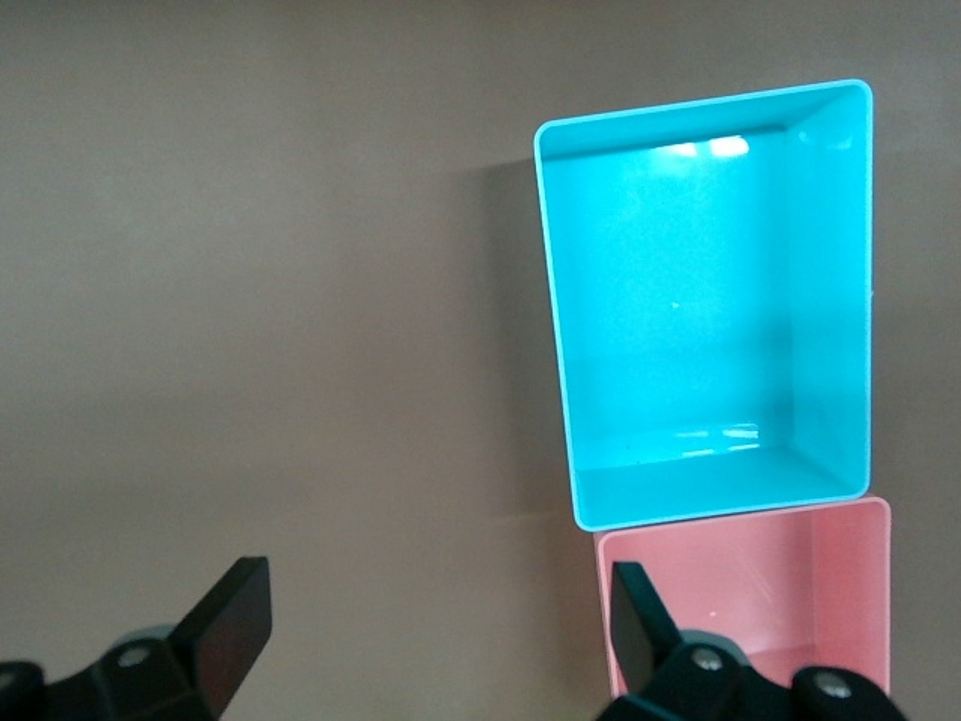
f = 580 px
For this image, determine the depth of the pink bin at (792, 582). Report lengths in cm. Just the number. 58.7
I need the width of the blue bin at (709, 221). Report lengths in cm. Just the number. 25.1
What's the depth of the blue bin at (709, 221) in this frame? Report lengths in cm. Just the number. 52.4
